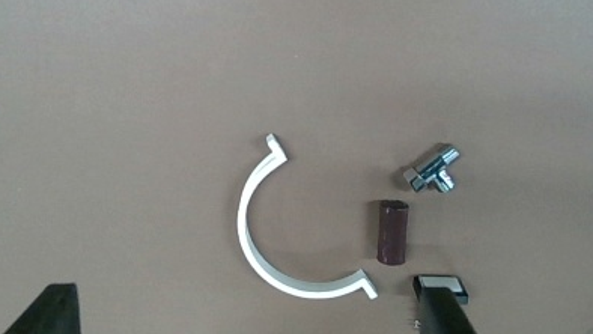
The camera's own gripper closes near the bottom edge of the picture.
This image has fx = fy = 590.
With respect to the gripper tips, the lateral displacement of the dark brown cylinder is 4.6 in right.
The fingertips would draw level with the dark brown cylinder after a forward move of 16.3 in.
